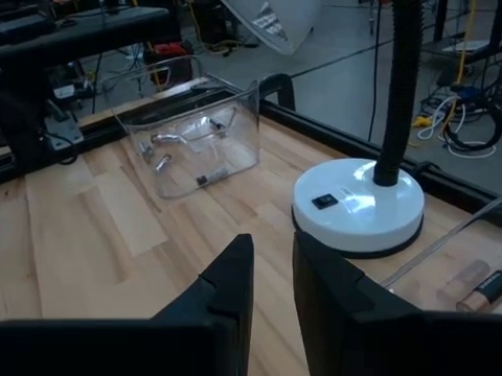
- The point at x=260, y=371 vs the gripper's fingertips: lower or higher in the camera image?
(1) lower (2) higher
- 1
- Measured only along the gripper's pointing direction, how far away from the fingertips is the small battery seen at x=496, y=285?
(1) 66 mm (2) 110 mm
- 2
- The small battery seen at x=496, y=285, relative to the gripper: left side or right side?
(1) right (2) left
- 1
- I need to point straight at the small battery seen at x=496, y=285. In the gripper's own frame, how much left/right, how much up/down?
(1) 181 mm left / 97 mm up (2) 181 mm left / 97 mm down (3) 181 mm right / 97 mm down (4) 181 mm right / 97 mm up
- 3
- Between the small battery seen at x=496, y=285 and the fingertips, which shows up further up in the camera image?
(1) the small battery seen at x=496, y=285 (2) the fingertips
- 2
